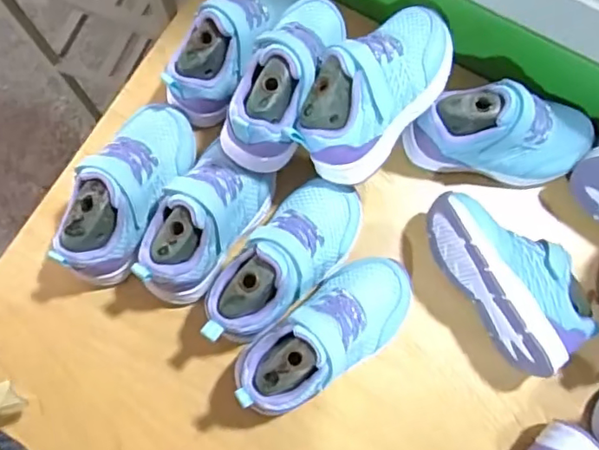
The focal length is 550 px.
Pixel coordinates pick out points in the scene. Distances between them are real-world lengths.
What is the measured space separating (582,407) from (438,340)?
0.410 ft

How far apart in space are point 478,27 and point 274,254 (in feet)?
0.88

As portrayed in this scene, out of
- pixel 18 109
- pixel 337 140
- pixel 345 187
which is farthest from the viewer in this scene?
pixel 18 109

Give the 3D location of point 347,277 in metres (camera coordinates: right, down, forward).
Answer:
(0.037, 0.040, 0.425)

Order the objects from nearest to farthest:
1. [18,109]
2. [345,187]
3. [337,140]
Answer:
[337,140]
[345,187]
[18,109]

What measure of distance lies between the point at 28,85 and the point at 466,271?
1248 mm

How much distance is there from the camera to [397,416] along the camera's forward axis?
0.44m

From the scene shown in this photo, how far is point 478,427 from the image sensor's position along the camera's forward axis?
0.44 meters

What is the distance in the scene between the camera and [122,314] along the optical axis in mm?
454

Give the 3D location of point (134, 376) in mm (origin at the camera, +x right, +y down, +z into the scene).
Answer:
(-132, 122, 443)

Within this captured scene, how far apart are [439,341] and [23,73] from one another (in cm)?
125.5

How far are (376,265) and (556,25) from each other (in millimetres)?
293

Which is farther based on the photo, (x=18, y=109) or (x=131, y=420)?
(x=18, y=109)

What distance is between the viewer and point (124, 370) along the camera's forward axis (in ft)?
1.46

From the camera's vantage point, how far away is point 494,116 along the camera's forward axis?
0.42 meters

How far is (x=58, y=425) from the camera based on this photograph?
0.43m

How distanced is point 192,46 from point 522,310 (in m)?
0.32

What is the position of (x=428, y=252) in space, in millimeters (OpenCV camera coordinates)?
(110, 24, 469)

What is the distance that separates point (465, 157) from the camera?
45.8 cm

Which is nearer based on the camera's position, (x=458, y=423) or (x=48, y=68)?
(x=458, y=423)

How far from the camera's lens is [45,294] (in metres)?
0.46

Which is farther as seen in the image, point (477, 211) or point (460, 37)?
point (460, 37)

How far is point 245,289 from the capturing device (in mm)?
388
